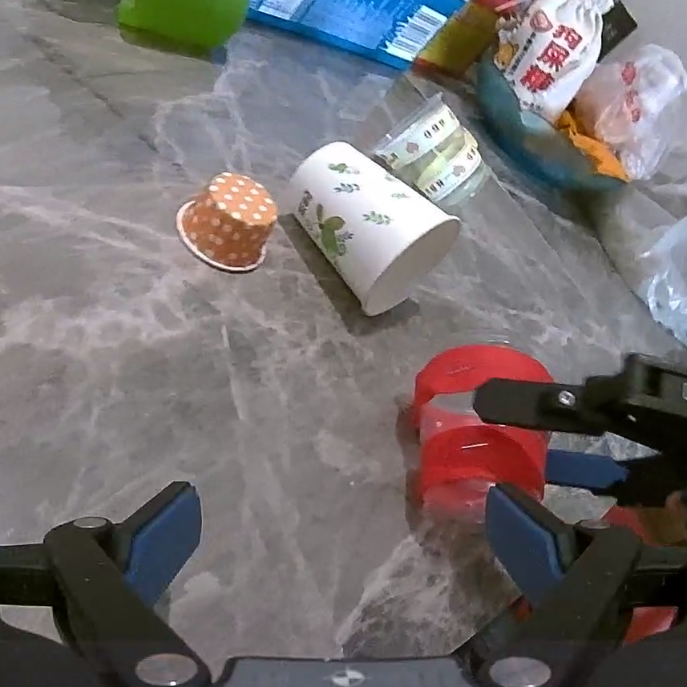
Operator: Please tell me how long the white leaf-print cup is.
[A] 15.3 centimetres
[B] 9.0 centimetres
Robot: B
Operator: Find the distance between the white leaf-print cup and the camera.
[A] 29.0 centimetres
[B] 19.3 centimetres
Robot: A
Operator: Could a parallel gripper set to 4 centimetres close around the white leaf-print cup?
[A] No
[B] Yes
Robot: A
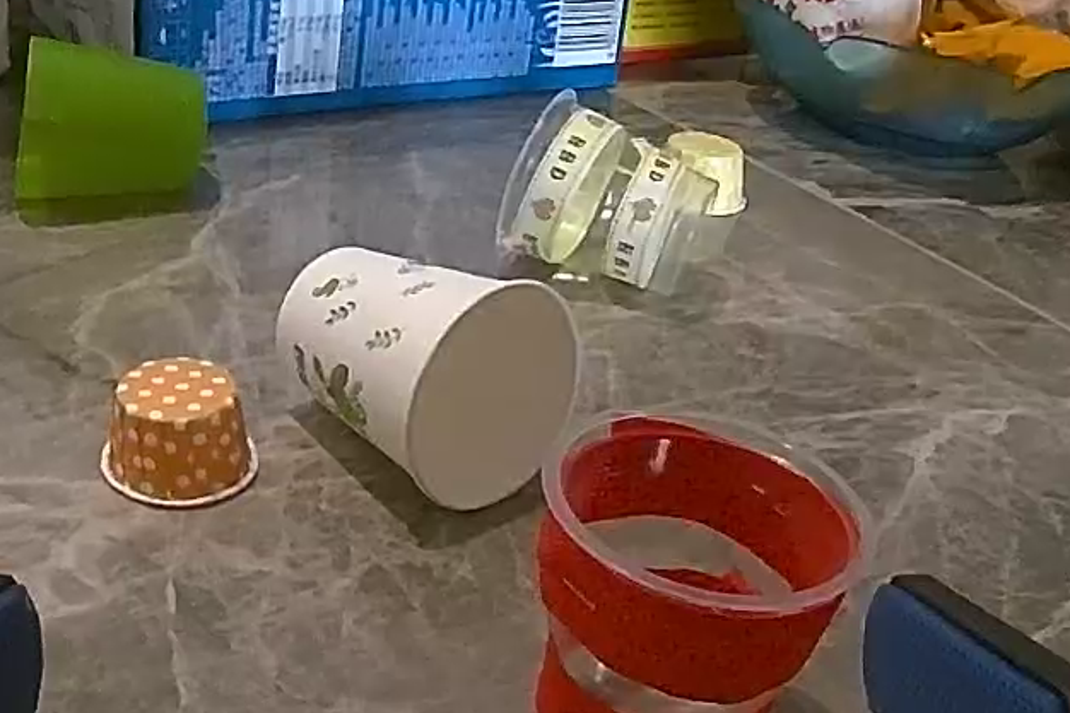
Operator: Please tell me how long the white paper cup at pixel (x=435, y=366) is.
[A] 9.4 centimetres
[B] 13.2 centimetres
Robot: A
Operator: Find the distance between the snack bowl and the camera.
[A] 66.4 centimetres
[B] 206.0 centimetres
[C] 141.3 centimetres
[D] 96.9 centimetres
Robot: A
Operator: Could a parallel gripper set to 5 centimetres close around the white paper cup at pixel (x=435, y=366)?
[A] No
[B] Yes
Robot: A
